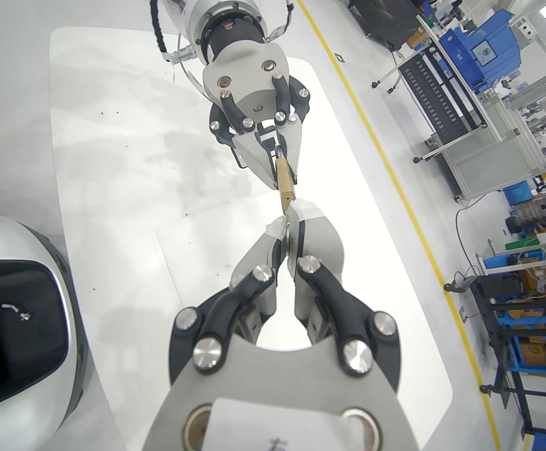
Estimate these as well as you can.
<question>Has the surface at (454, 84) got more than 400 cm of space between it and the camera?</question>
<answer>no</answer>
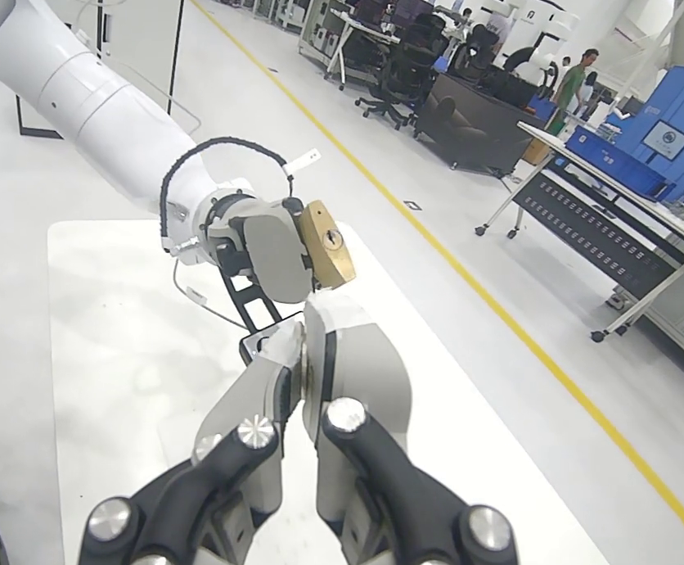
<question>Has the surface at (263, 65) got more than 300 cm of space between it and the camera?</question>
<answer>yes</answer>
